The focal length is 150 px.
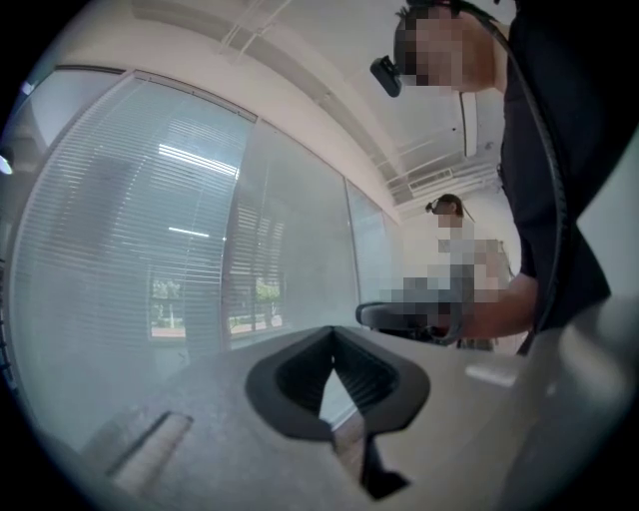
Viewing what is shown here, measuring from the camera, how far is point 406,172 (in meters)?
2.545

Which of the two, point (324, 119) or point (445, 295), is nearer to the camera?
point (445, 295)

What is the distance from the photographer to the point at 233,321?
1.790 feet

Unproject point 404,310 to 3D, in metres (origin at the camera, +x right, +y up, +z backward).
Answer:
(0.098, -0.071, -0.165)

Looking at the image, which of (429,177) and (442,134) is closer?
(442,134)

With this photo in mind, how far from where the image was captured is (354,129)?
1874mm

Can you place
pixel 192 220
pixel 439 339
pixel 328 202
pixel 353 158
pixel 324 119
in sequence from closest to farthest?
pixel 439 339 → pixel 192 220 → pixel 328 202 → pixel 324 119 → pixel 353 158

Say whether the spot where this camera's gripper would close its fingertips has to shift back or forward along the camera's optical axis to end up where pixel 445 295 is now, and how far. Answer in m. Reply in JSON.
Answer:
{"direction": "forward", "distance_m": 0.060}

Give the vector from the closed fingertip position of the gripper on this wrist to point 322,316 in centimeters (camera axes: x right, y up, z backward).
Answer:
(-1.7, -35.5, -80.5)

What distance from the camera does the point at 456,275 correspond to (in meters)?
0.176

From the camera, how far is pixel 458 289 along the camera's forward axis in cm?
16.6

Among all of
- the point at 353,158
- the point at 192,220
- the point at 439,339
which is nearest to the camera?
the point at 439,339

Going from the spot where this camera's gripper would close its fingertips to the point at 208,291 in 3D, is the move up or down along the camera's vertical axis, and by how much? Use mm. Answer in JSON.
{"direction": "down", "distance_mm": 103}

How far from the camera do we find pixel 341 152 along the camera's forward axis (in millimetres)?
1636

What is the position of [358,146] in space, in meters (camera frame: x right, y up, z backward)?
(0.576, 1.783, -2.186)

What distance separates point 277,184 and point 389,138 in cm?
221.4

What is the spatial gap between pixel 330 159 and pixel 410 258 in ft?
7.866

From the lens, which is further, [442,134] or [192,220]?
[442,134]

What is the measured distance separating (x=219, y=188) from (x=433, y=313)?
2.866 feet

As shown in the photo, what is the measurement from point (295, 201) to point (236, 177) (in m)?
0.386

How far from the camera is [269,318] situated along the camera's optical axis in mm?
664

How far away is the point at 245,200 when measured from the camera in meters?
0.689

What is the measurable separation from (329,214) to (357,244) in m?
0.425

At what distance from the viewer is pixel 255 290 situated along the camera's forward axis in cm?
64.4

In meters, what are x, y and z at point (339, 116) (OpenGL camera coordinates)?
(0.217, 1.910, -1.678)

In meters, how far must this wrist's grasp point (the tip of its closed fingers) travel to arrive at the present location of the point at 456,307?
0.181

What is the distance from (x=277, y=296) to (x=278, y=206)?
51.0 cm
